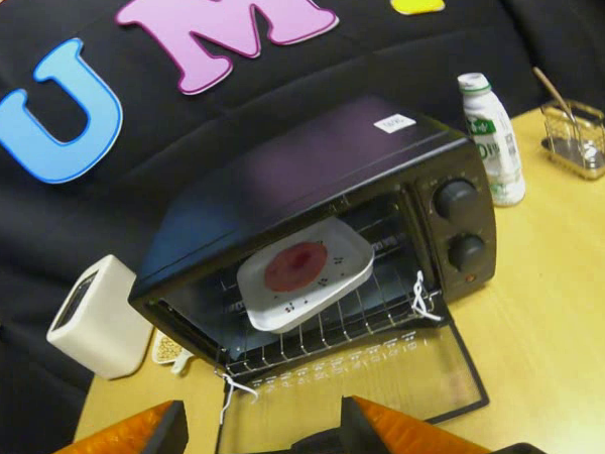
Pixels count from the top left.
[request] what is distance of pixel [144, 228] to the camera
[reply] 704 mm
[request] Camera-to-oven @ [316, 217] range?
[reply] 242 mm
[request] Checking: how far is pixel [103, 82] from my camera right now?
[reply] 524 mm
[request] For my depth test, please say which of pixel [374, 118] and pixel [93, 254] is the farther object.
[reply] pixel [93, 254]
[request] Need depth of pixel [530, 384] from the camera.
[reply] 208 mm
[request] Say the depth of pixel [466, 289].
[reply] 313 mm
